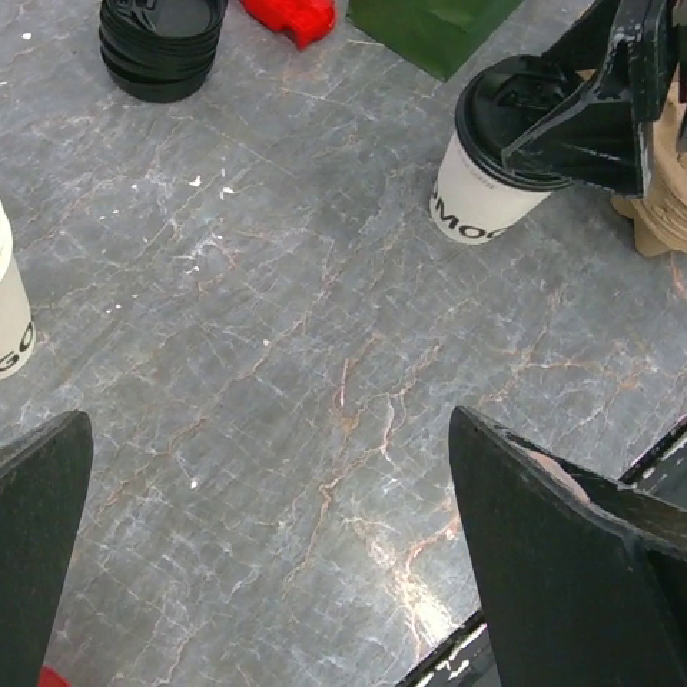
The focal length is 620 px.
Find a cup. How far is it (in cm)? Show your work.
Position in the image: (487, 193)
Edge pixels: (485, 242), (538, 58)
Size in the image = sqrt((538 - 485)^2 + (242 - 58)^2) = 191 px
Physical size ≈ 12.9 cm
Depth = focal length * physical size / size in the image = 620 * 12.9 / 191 = 41.9 cm
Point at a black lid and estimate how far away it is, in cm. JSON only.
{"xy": [513, 93], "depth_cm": 37.5}
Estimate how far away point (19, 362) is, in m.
0.391
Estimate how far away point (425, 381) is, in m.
0.425
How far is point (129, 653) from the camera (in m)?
0.340
